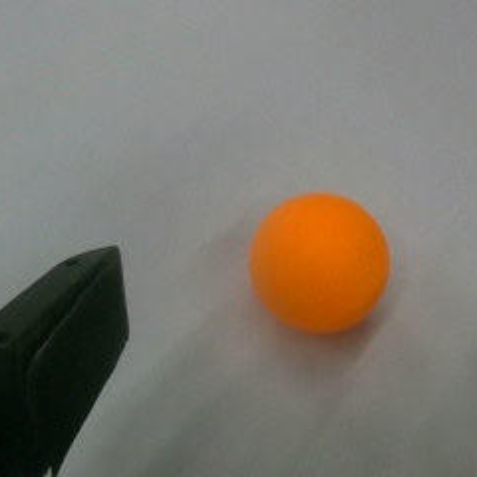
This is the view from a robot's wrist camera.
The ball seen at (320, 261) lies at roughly 4.3 in from the camera.
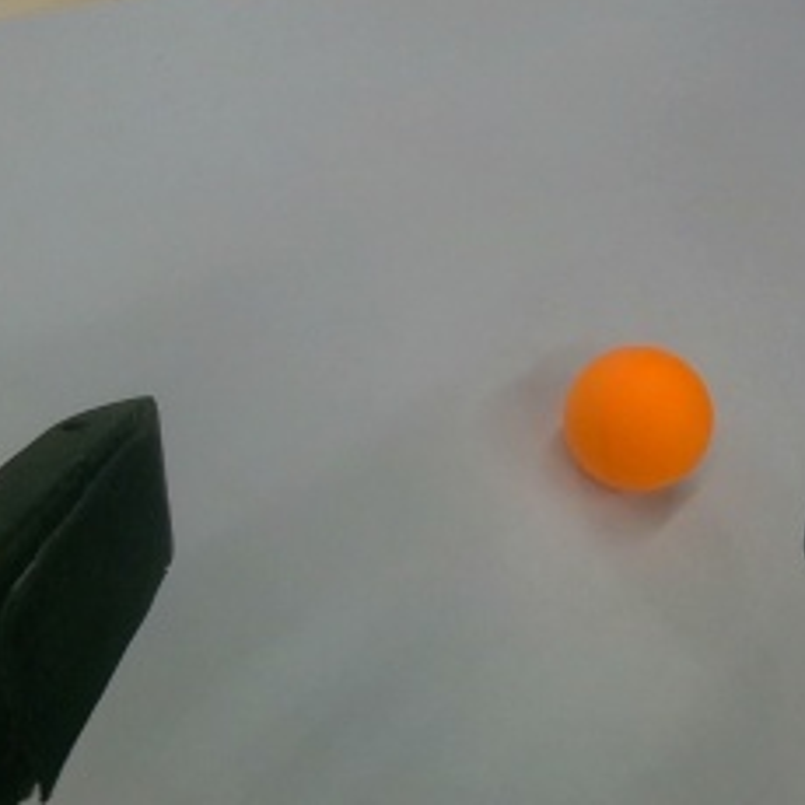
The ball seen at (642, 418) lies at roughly 7.7 in from the camera.
